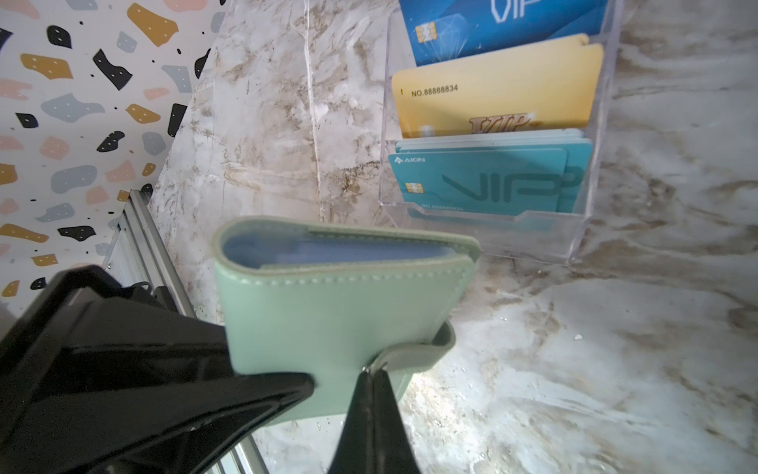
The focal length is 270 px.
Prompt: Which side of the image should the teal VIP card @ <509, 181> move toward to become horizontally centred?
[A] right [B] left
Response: B

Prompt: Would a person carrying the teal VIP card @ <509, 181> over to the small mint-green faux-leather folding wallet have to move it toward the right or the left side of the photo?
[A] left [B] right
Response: A

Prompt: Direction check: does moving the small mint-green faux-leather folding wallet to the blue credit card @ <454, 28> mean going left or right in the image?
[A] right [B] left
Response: A

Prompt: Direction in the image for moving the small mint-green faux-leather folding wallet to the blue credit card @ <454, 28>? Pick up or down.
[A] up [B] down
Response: A

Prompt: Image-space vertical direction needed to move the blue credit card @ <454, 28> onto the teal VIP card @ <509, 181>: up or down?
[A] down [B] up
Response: A

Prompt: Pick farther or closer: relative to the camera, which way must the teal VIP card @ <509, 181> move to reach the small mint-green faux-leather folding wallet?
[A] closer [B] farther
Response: A

